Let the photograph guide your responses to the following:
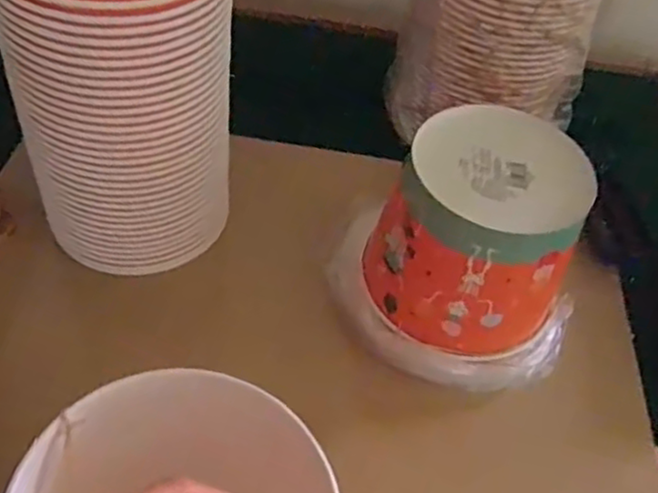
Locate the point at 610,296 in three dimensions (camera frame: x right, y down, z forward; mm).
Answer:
(255, 45, 638)

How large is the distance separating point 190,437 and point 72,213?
0.25m

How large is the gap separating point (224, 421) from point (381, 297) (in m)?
0.20

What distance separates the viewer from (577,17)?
0.61 metres

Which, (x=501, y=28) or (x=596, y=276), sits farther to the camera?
(x=596, y=276)

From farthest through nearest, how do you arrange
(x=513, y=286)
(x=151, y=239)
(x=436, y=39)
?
(x=436, y=39), (x=151, y=239), (x=513, y=286)

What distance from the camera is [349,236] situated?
623 mm

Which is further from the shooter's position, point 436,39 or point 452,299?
point 436,39

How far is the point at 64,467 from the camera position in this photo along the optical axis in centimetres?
35.8

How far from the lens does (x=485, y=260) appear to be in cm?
46.7

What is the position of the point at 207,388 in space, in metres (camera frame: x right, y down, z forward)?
(-0.070, 0.082, 0.391)

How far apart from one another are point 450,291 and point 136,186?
259 mm

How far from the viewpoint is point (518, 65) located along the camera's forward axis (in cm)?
63.0

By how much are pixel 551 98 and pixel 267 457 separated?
1.537ft

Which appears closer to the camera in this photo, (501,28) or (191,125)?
(191,125)

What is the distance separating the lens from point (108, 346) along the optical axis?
0.65 metres

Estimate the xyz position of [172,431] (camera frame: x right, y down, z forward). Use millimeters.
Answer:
(-89, 104, 383)

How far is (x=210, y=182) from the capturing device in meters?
0.57

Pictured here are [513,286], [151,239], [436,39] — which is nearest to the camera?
[513,286]

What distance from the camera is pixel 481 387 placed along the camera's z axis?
54.2cm

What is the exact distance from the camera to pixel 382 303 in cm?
54.9

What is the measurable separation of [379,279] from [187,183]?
174 mm

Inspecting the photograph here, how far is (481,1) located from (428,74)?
0.326 feet
